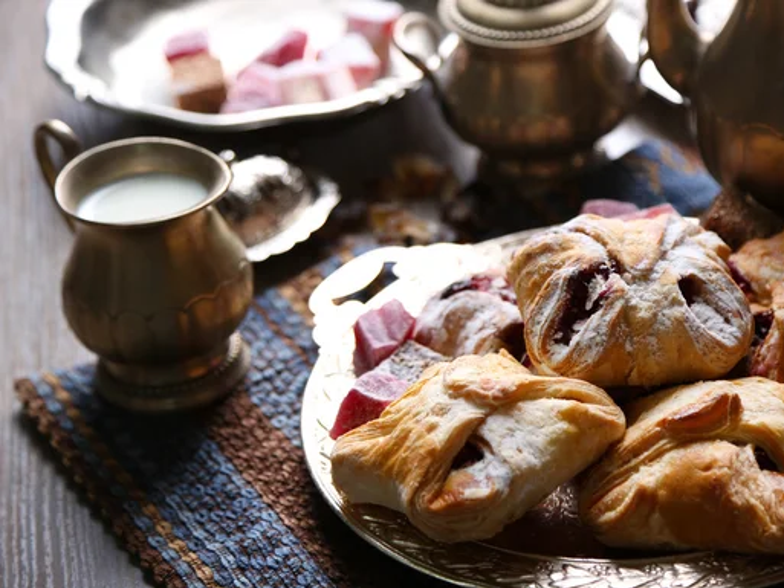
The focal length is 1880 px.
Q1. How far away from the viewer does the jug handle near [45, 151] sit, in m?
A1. approximately 0.700 meters

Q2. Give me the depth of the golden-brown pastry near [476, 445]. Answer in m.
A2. approximately 0.572 meters

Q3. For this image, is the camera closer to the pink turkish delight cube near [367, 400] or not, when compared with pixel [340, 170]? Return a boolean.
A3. true

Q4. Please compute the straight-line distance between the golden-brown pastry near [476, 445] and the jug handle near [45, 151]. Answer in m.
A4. approximately 0.227 meters

